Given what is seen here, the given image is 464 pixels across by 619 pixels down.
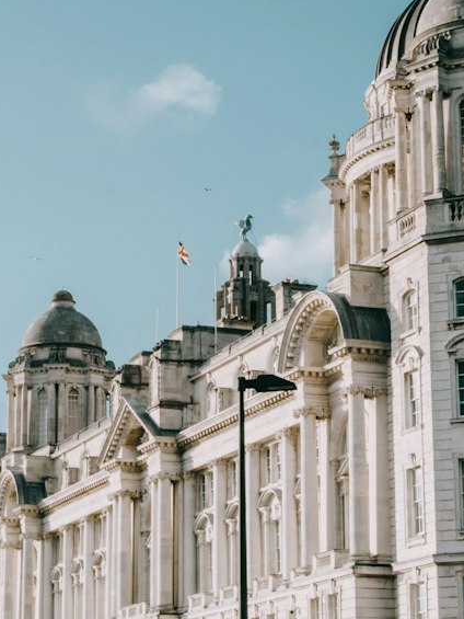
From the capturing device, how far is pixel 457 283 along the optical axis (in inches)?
2574

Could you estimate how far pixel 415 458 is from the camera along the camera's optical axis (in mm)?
65764

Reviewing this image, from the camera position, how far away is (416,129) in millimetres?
69244

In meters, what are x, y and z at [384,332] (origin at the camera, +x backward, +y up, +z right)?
(-68.81, -0.89, 5.92)

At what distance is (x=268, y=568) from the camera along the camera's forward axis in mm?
78978

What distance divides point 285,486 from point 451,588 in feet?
49.7

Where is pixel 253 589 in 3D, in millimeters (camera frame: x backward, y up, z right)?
(-79036, -12492, 951)

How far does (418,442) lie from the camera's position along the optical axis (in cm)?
6551

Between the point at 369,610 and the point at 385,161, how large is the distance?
22.3 metres

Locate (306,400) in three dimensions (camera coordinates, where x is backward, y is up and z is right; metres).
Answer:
(-72.54, -3.72, 3.07)

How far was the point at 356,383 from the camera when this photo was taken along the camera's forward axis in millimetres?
68490

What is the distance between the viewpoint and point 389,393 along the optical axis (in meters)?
68.6

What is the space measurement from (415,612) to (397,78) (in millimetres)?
21002

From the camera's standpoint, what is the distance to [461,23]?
69941mm

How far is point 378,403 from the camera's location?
68.4 metres

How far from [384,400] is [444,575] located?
8255 millimetres

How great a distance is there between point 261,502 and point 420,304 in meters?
17.3

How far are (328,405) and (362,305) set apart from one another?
562 cm
